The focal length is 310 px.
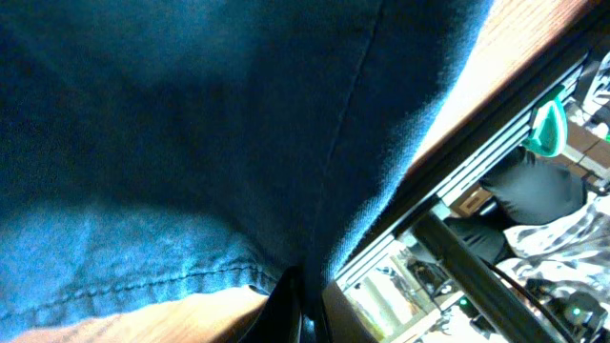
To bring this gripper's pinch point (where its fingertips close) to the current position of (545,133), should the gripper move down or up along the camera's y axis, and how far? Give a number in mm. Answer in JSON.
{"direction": "up", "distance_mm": 63}

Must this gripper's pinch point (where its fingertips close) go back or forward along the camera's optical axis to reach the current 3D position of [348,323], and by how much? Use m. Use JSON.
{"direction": "back", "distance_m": 0.034}

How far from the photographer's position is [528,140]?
0.255 m

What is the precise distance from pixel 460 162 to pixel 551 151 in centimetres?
9.3

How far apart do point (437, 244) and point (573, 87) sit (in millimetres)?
152

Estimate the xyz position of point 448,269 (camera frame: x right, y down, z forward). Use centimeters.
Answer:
(10.0, 6.9, 21.9)

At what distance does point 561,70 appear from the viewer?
199 millimetres

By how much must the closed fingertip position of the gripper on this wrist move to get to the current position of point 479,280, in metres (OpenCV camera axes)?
(0.116, 0.039, 0.110)

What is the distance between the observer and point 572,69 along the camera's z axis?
0.202 metres

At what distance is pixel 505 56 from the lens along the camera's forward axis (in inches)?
7.11

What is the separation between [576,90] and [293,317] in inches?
10.85

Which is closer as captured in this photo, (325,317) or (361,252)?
(325,317)

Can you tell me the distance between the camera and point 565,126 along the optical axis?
0.219 m

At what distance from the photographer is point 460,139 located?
21.6cm

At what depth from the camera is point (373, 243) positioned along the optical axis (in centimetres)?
23.3

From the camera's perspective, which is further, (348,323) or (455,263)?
(455,263)

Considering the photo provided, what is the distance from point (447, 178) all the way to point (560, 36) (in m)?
0.116

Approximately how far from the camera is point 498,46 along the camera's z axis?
0.168m

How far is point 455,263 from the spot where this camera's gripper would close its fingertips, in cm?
16.3

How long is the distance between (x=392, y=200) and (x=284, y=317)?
18.0cm

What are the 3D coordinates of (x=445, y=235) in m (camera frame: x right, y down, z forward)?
(0.101, 0.047, 0.226)

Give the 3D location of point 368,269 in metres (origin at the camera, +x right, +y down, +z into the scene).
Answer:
(0.053, 0.084, 0.268)

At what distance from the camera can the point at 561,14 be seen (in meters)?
0.183

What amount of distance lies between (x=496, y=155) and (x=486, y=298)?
0.356ft

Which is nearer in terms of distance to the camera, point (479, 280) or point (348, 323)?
point (348, 323)

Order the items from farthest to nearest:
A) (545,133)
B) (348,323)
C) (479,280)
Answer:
(545,133) → (479,280) → (348,323)

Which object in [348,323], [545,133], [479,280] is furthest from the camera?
[545,133]
